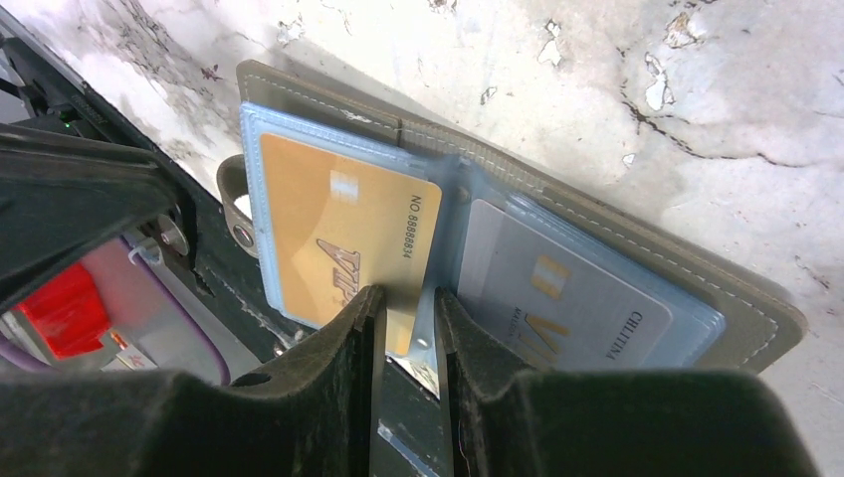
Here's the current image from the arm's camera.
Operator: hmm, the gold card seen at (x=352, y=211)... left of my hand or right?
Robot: left
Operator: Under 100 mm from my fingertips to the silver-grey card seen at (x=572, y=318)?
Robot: yes
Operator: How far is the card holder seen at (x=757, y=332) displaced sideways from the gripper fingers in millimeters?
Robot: right: 77 mm
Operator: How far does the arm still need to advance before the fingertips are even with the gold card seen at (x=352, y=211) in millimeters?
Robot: about 8 mm
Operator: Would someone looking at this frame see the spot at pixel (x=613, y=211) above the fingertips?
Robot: yes
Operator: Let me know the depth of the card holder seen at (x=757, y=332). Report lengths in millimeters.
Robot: about 92 mm
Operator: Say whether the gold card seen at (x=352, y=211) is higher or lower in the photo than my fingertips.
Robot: higher
